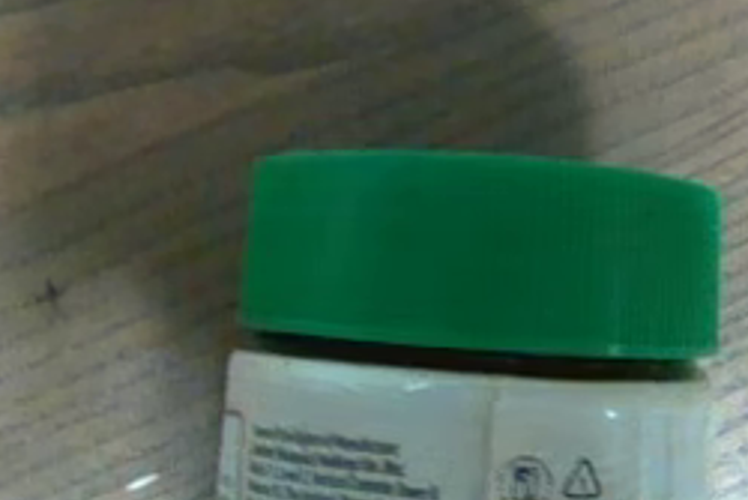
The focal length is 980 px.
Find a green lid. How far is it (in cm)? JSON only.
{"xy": [486, 252], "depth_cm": 10.7}
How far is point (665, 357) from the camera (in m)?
0.115
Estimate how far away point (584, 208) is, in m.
0.109
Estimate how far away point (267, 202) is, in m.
0.118
